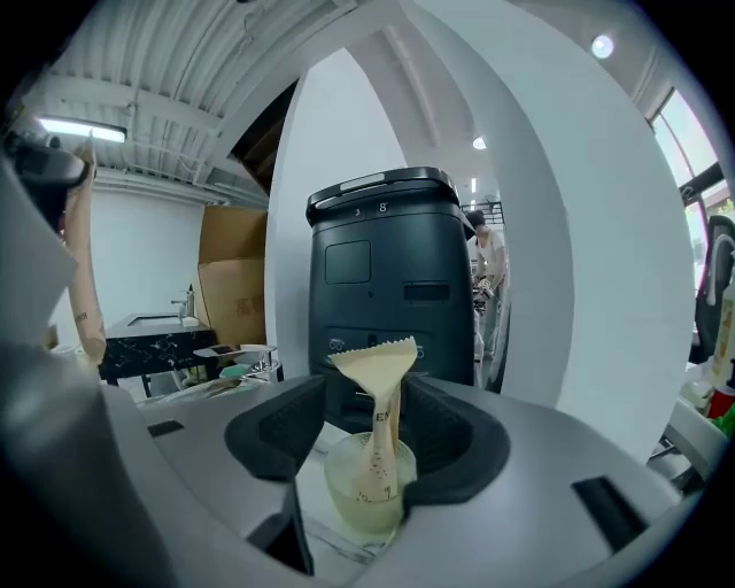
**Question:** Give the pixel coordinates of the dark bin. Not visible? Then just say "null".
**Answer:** (391,287)

